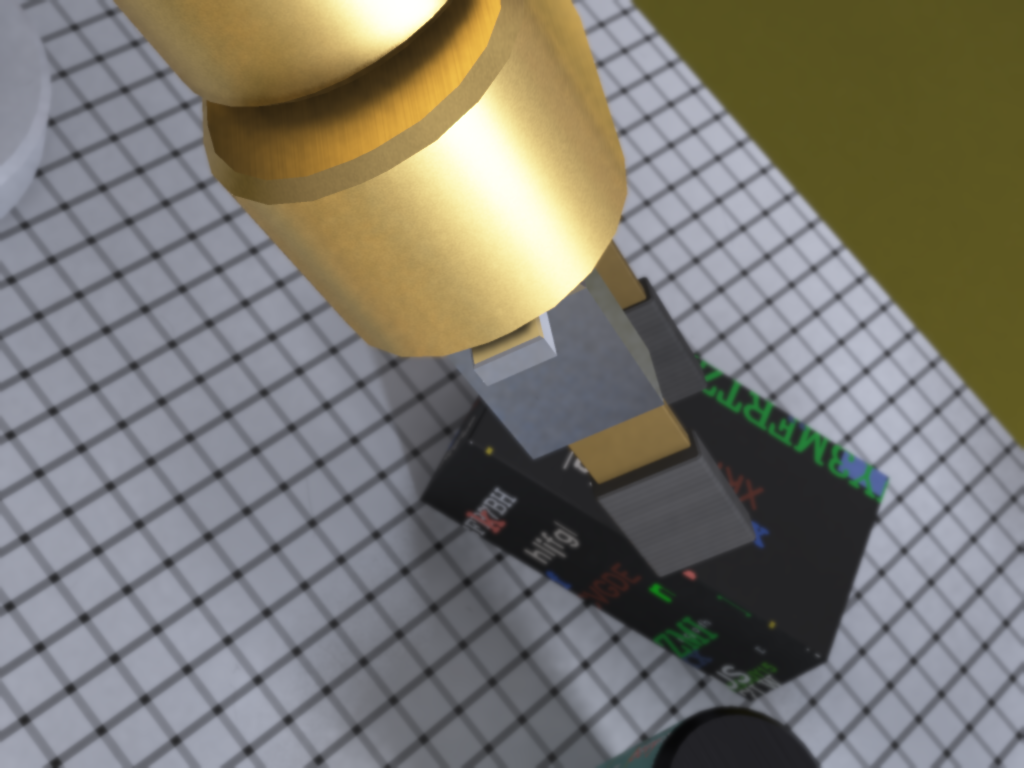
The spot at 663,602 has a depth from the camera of 57.5 cm.
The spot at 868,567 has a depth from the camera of 66.0 cm.
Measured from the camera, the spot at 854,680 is 63.1 cm away.
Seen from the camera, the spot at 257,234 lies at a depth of 62.4 cm.
